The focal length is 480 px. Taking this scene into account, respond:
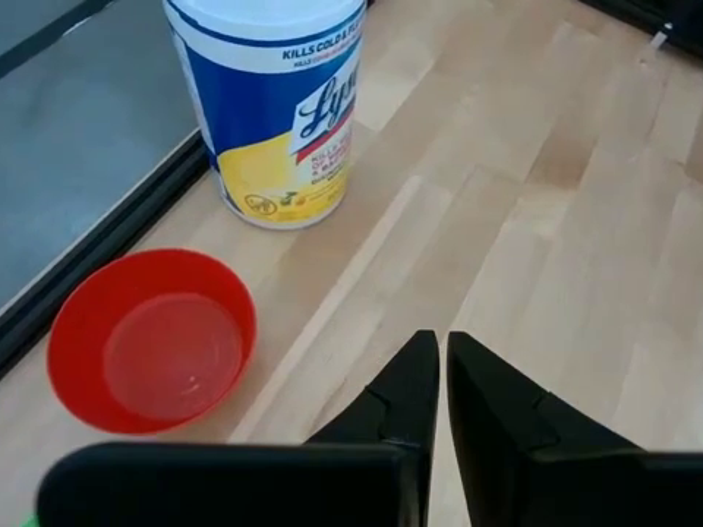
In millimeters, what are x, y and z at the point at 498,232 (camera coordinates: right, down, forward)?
(129, -27, 405)

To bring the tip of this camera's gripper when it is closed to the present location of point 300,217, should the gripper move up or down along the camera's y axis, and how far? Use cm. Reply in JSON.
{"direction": "up", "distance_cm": 5.6}

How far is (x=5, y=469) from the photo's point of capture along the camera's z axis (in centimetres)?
30.1

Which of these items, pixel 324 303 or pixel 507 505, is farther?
pixel 324 303

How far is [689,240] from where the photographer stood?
0.415 metres

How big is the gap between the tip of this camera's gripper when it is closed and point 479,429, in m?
0.034

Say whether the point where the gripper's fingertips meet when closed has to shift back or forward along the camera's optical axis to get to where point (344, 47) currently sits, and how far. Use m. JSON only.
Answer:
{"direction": "forward", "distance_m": 0.150}

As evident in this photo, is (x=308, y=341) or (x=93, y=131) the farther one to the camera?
(x=93, y=131)

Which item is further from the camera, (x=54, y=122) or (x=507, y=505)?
(x=54, y=122)

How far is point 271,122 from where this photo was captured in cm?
27.9

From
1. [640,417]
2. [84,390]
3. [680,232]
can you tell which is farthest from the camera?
[680,232]

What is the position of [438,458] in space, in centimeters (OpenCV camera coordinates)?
(6.0, 13.3, 31.7)

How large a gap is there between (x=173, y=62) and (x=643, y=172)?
164.6 cm

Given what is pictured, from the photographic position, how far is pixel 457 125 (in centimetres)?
46.0

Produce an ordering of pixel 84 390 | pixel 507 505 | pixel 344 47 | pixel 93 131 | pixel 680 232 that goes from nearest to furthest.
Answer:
pixel 507 505, pixel 344 47, pixel 84 390, pixel 680 232, pixel 93 131

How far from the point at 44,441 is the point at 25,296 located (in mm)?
96

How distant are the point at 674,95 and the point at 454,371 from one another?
0.584 m

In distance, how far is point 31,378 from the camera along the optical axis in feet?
1.068

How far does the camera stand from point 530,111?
47.7cm

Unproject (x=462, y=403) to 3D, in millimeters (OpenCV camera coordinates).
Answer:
(20, 26, 86)

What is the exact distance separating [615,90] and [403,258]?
33.8 centimetres

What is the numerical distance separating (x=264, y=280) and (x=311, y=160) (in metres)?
0.104

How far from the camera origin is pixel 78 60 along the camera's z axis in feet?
5.463

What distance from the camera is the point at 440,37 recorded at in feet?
1.704

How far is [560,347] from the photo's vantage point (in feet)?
1.177

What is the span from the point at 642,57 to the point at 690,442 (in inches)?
17.45

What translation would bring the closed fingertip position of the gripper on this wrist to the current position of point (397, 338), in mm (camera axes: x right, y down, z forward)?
(15, 36, 247)
